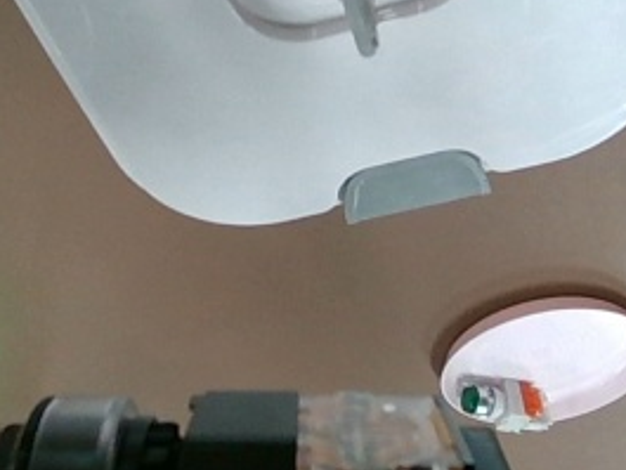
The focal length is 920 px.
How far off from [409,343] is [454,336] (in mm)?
39

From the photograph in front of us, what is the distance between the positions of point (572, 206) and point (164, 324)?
333mm

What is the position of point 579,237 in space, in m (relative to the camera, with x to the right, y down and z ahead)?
(0.202, 0.001, 0.698)

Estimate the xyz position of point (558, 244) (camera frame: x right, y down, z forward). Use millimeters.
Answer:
(187, 6, 701)

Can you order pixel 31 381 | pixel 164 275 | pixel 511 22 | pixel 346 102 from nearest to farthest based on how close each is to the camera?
pixel 511 22 < pixel 346 102 < pixel 164 275 < pixel 31 381

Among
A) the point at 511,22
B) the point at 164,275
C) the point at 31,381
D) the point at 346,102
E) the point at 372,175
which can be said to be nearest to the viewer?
the point at 511,22

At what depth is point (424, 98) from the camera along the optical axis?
1.186 ft

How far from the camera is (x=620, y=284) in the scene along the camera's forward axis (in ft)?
2.46

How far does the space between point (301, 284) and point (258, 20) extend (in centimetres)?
41.1

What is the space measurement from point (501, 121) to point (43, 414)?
0.877ft

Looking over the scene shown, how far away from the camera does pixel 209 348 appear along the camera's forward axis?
78.2 centimetres

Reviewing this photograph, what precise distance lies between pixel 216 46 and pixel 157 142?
0.06 m

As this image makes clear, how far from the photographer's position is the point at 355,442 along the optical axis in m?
0.14

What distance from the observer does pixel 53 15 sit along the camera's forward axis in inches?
12.57

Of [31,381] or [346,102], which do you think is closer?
[346,102]

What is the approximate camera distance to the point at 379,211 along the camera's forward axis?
40.3cm

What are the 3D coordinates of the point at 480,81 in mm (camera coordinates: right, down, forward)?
(66, -61, 357)

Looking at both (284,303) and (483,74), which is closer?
(483,74)

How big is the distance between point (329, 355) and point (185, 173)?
1.446 feet

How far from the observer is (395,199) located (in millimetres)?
399

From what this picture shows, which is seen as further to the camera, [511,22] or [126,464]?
[511,22]

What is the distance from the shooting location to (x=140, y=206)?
63.6cm

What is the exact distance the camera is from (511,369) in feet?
2.70
